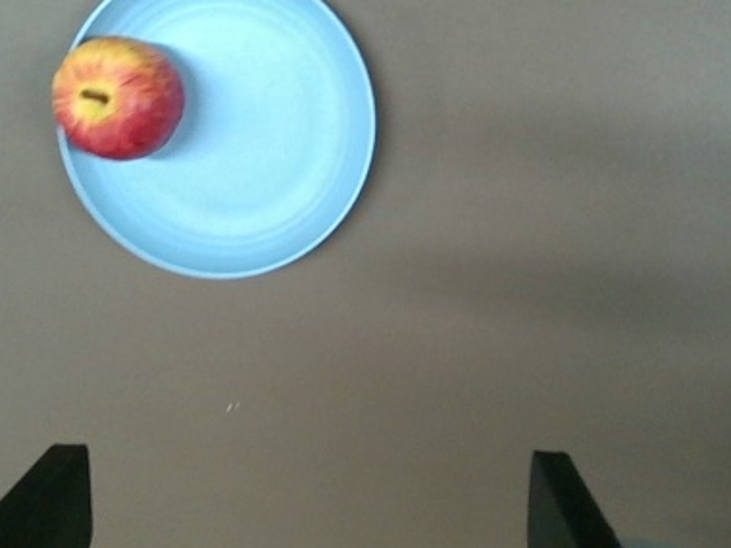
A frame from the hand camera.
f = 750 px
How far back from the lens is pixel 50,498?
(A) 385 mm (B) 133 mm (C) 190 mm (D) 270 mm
B
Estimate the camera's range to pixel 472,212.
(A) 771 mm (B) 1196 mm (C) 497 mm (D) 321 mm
C
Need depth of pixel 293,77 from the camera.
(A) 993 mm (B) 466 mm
B
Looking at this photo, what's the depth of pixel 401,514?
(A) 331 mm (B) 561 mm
B
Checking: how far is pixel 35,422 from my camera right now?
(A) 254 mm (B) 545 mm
B
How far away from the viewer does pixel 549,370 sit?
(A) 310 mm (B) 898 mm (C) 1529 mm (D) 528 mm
D
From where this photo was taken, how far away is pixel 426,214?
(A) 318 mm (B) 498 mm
B
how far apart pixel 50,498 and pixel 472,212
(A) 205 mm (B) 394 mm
B
